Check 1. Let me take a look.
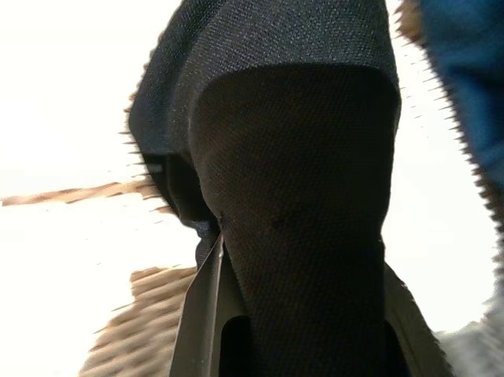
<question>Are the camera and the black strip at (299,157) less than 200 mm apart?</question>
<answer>Yep.</answer>
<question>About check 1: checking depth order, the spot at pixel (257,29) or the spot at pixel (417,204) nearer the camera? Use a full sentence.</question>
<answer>Depth-wise, of the spot at pixel (257,29) and the spot at pixel (417,204), the nearer is the spot at pixel (257,29).</answer>
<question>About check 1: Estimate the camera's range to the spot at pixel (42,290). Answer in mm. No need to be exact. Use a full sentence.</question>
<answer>The spot at pixel (42,290) appears at a camera distance of 109 mm.</answer>
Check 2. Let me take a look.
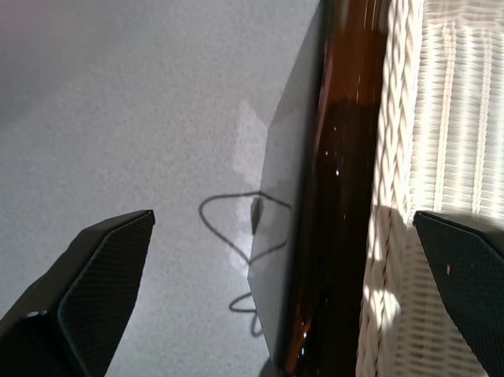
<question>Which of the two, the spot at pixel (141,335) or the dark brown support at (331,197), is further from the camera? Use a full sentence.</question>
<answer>Comparing how far the spot at pixel (141,335) and the dark brown support at (331,197) are from the camera, the farther is the spot at pixel (141,335).</answer>
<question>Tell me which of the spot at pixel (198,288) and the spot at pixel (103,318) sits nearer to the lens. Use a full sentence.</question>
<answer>Of the spot at pixel (198,288) and the spot at pixel (103,318), the camera is closer to the spot at pixel (103,318).</answer>
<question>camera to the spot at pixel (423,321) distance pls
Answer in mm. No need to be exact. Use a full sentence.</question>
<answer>The spot at pixel (423,321) lies at roughly 195 mm from the camera.</answer>
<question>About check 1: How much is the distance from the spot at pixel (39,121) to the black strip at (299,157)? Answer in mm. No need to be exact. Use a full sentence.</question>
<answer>The black strip at (299,157) lies at a distance from the spot at pixel (39,121) of about 87 mm.</answer>
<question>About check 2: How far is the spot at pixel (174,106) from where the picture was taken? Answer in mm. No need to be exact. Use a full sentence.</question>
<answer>Measured from the camera, the spot at pixel (174,106) is 626 mm away.</answer>
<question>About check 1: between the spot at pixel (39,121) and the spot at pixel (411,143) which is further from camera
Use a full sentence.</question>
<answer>When the spot at pixel (39,121) and the spot at pixel (411,143) are compared by camera distance, the farther is the spot at pixel (411,143).</answer>
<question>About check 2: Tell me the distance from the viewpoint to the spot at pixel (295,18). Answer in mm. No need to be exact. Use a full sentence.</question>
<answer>Along the camera's viewing axis, the spot at pixel (295,18) is 609 mm out.</answer>
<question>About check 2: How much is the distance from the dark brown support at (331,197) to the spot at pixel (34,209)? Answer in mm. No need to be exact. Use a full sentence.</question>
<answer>The vector from the dark brown support at (331,197) to the spot at pixel (34,209) has a length of 669 mm.</answer>
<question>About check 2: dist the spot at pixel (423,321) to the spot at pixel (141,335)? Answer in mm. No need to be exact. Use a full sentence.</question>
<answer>In the real scene, the spot at pixel (423,321) and the spot at pixel (141,335) are separated by 536 mm, point to point.</answer>
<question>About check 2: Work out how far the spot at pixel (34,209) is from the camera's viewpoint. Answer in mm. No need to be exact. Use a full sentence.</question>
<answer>The distance from the camera to the spot at pixel (34,209) is 639 mm.</answer>
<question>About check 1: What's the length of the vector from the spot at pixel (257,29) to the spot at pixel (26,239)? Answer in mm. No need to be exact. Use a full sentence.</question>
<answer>The direct distance between the spot at pixel (257,29) and the spot at pixel (26,239) works out to 105 mm.</answer>
